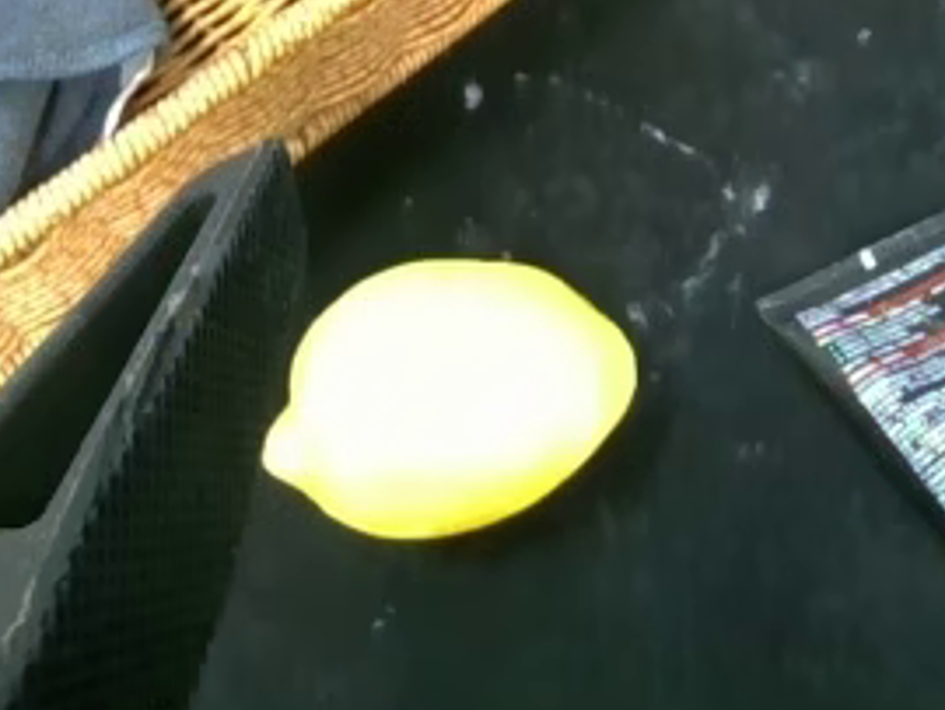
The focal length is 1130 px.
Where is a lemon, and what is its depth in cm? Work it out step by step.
Location: (453, 393)
Opposite edges: (351, 526), (542, 271)
Size in the image = sqrt((542 - 351)**2 + (526 - 271)**2) = 319 px
True size ~ 7.3 cm
Depth = focal length * true size / size in the image = 1130 * 7.3 / 319 = 25.9 cm
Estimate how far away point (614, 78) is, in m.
0.346
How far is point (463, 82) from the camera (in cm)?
33.9
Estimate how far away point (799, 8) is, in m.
0.363
